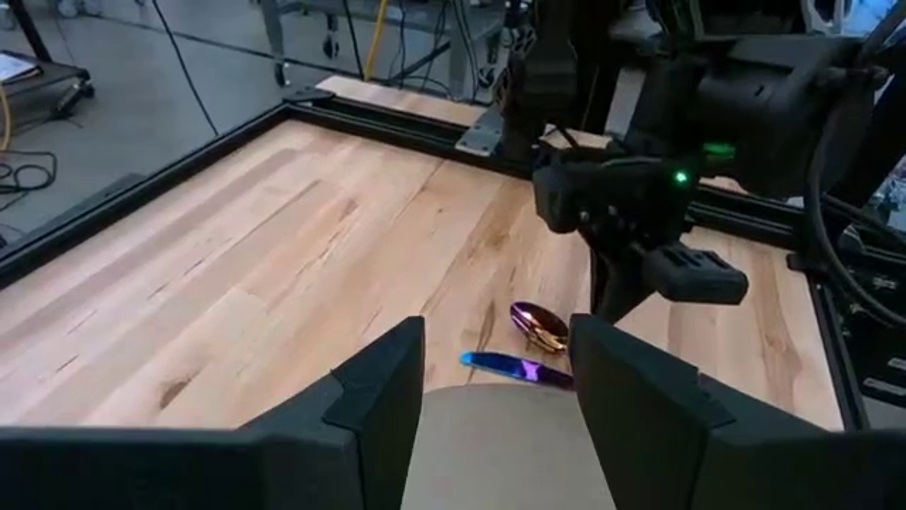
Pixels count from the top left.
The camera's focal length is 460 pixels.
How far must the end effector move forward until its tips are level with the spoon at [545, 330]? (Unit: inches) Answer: approximately 10.6 inches
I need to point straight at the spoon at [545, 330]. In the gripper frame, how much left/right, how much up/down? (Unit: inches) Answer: right by 2.7 inches, then down by 5.7 inches
